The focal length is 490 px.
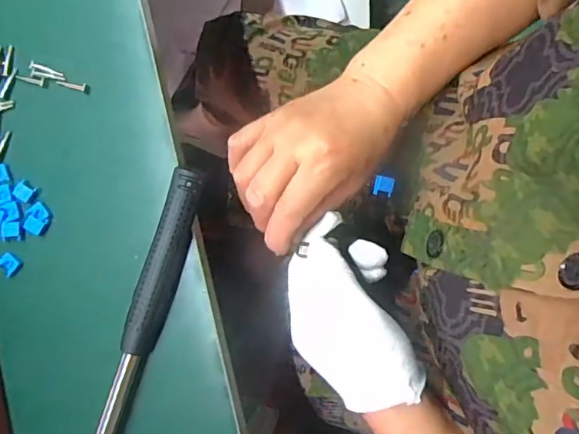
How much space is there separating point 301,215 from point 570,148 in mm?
166

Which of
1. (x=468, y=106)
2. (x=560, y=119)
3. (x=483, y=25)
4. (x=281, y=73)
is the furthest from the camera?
(x=281, y=73)

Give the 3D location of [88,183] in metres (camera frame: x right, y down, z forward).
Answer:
(-0.148, -0.025, 0.370)

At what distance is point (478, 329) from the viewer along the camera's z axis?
0.884 feet

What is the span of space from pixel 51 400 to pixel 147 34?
27.7 cm

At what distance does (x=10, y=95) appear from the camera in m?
0.382

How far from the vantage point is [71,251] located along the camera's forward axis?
369 mm

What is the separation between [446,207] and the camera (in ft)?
0.954

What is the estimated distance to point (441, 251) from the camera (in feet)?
0.972

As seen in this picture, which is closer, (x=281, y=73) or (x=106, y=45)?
(x=106, y=45)

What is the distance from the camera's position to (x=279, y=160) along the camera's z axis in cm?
33.1

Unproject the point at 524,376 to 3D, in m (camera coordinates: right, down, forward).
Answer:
(0.114, 0.077, 0.238)

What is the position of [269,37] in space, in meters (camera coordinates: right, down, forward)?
(-0.023, -0.216, 0.592)

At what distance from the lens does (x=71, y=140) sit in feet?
1.224

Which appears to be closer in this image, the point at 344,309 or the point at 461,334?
the point at 461,334

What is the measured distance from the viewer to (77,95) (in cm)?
37.6

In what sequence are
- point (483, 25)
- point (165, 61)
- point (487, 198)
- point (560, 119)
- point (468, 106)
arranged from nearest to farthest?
point (560, 119) < point (487, 198) < point (468, 106) < point (483, 25) < point (165, 61)

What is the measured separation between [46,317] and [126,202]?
4.01 inches

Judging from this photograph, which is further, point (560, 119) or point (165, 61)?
point (165, 61)

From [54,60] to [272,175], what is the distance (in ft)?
0.651

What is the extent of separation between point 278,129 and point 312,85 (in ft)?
0.791

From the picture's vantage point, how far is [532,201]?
24.0 cm

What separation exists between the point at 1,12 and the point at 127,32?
4.10 inches
